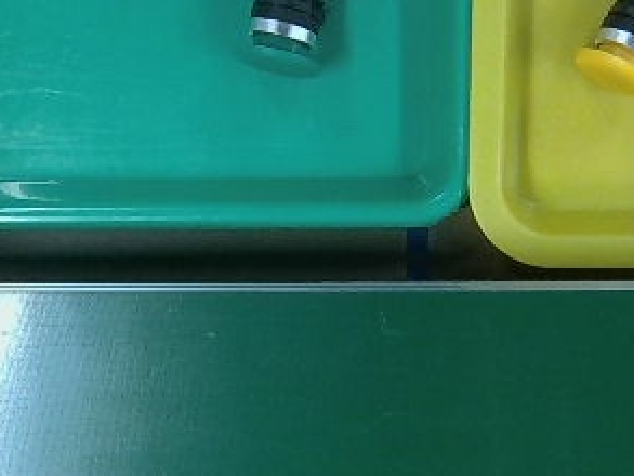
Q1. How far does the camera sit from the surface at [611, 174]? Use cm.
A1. 45.6

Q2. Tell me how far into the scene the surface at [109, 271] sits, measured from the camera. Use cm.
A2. 47.4

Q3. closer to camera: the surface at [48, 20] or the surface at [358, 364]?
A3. surface at [358, 364]

